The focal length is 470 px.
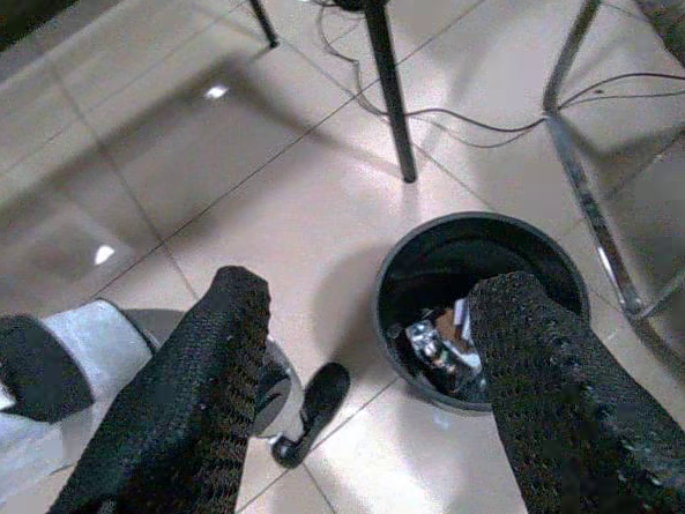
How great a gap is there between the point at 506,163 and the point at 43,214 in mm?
1036

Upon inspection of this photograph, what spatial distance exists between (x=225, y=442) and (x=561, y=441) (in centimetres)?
4.9

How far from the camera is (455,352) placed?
0.70 meters

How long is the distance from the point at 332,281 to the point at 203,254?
0.28 meters

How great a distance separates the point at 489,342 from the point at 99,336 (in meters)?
0.27

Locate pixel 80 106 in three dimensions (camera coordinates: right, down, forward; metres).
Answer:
(-0.696, -0.398, 1.235)

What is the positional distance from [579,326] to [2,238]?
4.314 ft

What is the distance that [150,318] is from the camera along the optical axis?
34.8 centimetres

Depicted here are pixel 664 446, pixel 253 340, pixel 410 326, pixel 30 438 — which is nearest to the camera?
pixel 664 446

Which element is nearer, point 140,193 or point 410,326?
point 410,326

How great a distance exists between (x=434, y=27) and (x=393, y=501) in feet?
3.16

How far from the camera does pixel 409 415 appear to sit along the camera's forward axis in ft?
2.41

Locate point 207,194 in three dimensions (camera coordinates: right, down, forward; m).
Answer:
(-0.290, -0.134, 1.006)

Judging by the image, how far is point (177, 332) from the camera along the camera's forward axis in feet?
0.25

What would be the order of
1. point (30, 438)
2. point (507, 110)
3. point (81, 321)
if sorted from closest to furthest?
point (30, 438) < point (81, 321) < point (507, 110)

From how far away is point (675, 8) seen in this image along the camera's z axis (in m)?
0.47

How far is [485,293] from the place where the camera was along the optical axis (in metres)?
0.10

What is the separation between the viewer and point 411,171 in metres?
0.88

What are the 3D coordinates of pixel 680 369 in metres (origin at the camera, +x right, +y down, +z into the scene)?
(0.485, 0.160, 0.678)

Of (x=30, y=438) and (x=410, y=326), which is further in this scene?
(x=410, y=326)

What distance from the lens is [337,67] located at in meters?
1.08

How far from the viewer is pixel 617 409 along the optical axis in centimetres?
6.1

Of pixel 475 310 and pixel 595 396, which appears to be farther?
pixel 475 310
